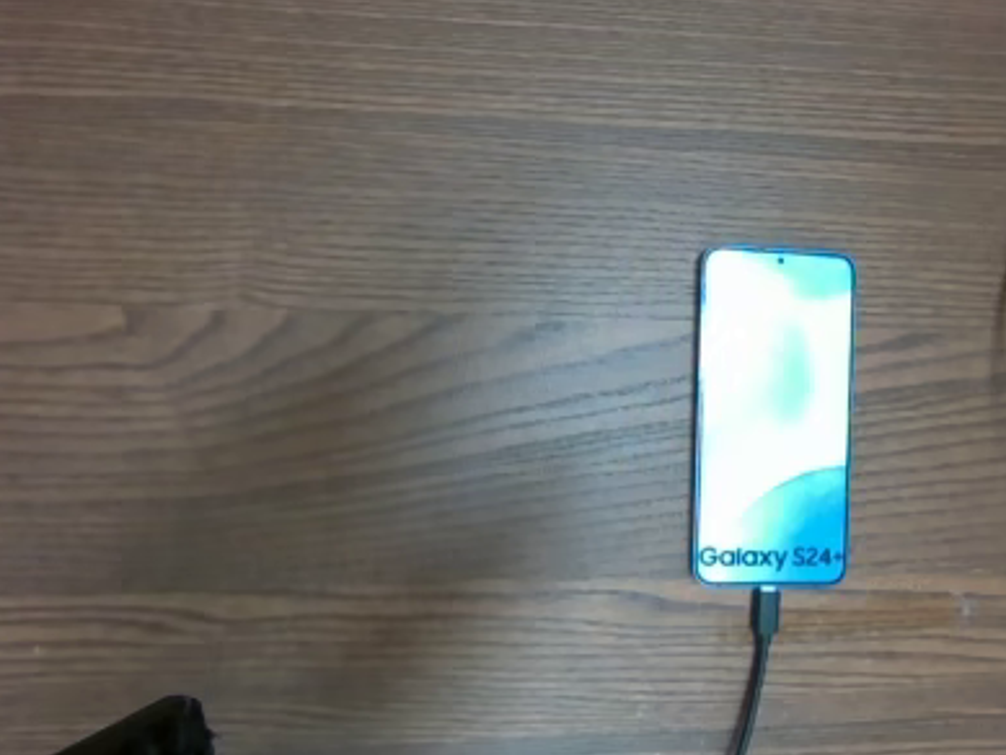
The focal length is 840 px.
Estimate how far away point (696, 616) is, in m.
0.40
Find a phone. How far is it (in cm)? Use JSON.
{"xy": [777, 293], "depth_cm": 39.4}
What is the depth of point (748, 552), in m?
0.40
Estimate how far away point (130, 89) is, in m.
0.35
